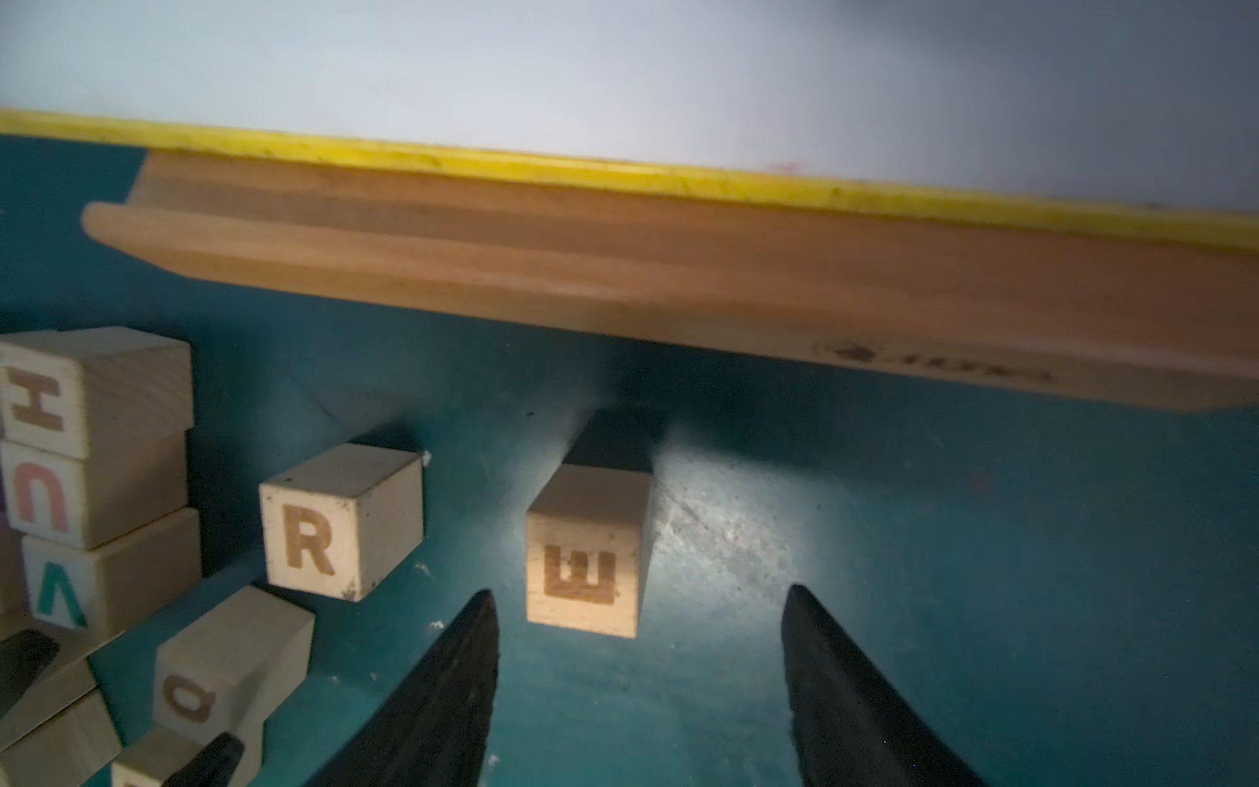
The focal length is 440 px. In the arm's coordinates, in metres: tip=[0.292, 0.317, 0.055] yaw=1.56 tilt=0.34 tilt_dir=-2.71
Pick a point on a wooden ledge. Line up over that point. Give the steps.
Wooden ledge: pixel (613, 273)
Going straight down, the gripper lands at: (638, 587)
Gap right in the image ≈ -0.001 m
Gap up in the image ≈ 0.069 m
Image right, in the arm's axes = (cos(yaw), sin(yaw)) = (cos(1.56), sin(1.56)) = (0.011, 1.000)
Image up, in the arm's axes = (-sin(yaw), cos(yaw)) = (-1.000, 0.011)
Move = gap right × image right + gap up × image up = -0.001 × (0.011, 1.000) + 0.069 × (-1.000, 0.011) = (-0.069, 0.000) m
Target = tip + move = (0.292, 0.317) + (-0.069, 0.000) = (0.223, 0.317) m
Length of the move = √((-0.069)² + 0.000²) = 0.069 m
Lined up before moving (within 0.02 m)? 0.069 ≥ 0.02, so no
